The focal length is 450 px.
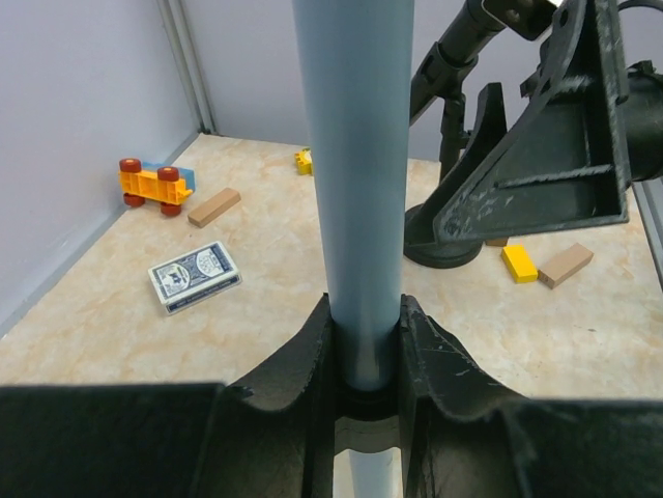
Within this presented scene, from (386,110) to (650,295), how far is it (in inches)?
21.52

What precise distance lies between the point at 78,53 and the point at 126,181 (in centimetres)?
16.6

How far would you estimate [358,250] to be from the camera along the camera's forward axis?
3.64 inches

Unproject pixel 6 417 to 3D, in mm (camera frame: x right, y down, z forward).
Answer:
(-24, 12, 35)

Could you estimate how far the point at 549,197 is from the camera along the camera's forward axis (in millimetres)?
189

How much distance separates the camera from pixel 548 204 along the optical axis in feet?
0.621

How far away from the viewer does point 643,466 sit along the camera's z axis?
29mm

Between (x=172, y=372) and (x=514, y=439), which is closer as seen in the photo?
(x=514, y=439)

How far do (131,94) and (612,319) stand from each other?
705 mm

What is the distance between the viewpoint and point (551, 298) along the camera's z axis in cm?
48.9

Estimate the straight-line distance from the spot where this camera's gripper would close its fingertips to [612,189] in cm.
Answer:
11.8

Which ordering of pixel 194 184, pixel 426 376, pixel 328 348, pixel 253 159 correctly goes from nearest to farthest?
pixel 426 376
pixel 328 348
pixel 194 184
pixel 253 159

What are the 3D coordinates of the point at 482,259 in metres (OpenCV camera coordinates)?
(0.187, 0.014, 0.541)

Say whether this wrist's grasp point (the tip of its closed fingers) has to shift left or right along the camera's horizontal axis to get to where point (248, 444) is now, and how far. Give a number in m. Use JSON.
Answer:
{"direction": "left", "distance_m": 0.022}

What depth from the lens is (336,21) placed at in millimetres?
65

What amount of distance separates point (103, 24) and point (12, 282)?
0.349 metres

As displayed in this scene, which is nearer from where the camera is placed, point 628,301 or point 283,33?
point 628,301

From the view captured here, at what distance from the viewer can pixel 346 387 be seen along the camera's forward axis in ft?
0.405

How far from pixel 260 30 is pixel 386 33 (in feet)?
2.376

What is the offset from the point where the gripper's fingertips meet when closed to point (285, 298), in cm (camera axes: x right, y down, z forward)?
(-6.5, 3.7, 37.3)

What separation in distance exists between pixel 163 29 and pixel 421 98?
0.483m

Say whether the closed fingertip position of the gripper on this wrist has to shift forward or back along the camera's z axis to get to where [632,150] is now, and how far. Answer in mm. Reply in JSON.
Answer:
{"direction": "forward", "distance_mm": 65}

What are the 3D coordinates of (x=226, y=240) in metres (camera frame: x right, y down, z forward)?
(-0.136, -0.012, 0.601)

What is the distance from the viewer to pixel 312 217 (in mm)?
622

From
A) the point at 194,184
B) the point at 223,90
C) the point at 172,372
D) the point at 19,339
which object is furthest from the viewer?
the point at 223,90

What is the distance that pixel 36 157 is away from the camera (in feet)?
1.795

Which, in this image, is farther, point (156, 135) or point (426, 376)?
point (156, 135)
